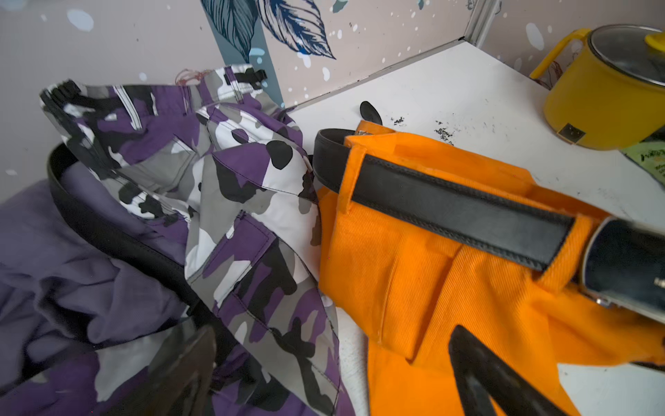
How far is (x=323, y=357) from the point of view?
0.22 meters

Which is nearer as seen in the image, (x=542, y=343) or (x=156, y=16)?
(x=542, y=343)

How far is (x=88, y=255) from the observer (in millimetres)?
277

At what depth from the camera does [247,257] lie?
272 millimetres

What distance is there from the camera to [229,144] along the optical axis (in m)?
0.34

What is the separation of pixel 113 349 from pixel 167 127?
0.987 ft

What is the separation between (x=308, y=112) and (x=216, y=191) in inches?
11.19

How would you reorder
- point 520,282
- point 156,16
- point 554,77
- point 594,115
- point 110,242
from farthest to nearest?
point 554,77
point 594,115
point 156,16
point 110,242
point 520,282

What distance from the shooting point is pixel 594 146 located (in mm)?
412

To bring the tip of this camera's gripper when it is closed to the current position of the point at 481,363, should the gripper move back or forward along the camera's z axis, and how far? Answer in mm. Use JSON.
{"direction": "back", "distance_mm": 20}

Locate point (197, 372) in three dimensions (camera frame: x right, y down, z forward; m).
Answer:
(-0.047, 0.056, 0.083)

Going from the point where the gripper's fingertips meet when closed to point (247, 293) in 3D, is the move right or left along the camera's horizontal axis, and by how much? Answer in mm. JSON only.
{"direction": "left", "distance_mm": 87}

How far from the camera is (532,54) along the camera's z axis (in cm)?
56.5

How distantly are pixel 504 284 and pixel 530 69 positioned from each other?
0.68m

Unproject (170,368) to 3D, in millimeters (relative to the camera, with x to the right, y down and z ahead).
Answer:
(-49, 47, 71)

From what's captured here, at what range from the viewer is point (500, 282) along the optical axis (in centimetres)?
15.4

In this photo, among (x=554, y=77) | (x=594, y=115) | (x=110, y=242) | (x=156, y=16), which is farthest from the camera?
(x=554, y=77)

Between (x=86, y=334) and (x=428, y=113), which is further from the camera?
(x=428, y=113)

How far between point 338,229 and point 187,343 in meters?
0.14

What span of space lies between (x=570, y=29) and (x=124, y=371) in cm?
89.5

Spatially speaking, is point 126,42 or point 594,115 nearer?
point 126,42

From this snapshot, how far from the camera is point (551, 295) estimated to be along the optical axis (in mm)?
144

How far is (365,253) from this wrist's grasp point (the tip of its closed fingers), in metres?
0.11

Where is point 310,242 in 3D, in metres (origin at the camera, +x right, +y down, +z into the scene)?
(-0.025, 0.043, 0.280)

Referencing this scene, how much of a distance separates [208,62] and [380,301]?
1.499 feet

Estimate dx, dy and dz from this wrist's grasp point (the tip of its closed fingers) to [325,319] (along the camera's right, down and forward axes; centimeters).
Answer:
(-0.7, 7.4, 17.4)

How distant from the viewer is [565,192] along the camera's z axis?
1.244ft
